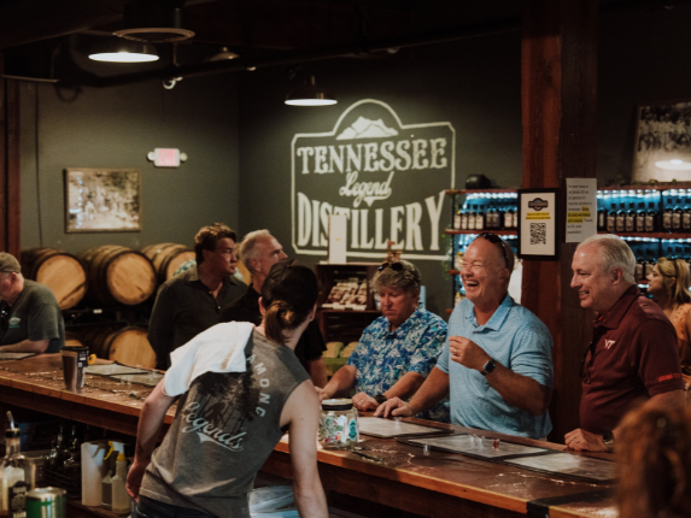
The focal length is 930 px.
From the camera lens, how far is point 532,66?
4.70 meters

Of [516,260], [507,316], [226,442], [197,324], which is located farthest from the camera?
[516,260]

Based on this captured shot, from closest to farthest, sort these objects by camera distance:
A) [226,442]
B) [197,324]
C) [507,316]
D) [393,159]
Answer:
[226,442], [507,316], [197,324], [393,159]

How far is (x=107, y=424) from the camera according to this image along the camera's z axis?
13.3 ft

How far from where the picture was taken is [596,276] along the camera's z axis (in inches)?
131

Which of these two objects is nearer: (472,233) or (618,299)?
(618,299)

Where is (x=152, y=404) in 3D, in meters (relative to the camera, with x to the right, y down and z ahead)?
(-0.55, 0.42, 2.65)

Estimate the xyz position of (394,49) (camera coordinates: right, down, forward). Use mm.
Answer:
(460, -1949, 8632)

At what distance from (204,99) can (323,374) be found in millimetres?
7817

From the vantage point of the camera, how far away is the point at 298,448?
7.97 feet

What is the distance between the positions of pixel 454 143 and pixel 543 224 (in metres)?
4.94

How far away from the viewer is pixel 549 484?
8.49ft

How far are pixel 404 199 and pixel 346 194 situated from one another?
0.92 meters

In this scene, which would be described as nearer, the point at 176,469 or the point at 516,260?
the point at 176,469

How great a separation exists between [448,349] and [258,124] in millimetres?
8366

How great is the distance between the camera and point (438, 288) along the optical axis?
31.4 feet

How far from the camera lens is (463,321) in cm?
375

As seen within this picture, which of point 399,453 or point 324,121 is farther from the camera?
point 324,121

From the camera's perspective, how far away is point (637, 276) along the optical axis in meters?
7.29

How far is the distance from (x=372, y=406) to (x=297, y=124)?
7.88 metres

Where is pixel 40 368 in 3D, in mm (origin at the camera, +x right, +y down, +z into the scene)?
(-1678, 600, 5071)

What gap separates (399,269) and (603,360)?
3.78 ft

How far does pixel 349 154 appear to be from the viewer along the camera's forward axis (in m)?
10.7
